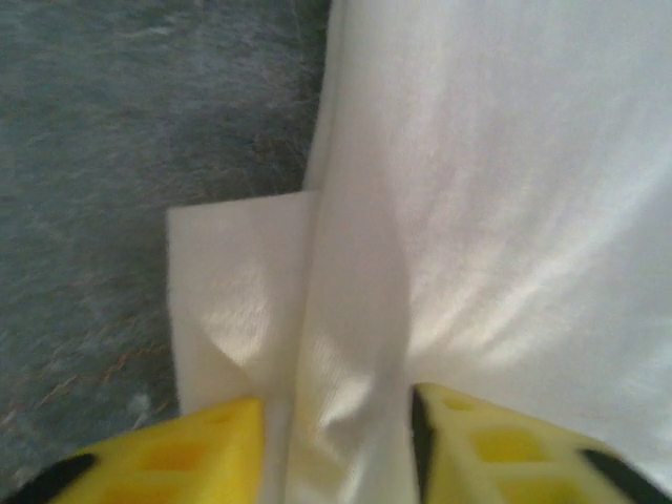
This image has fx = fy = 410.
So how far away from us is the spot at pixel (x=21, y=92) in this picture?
8.0 centimeters
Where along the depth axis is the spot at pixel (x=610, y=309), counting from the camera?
12.2 centimeters
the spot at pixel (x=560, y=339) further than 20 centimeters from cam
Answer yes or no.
No
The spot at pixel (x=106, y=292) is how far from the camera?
9.2 centimeters
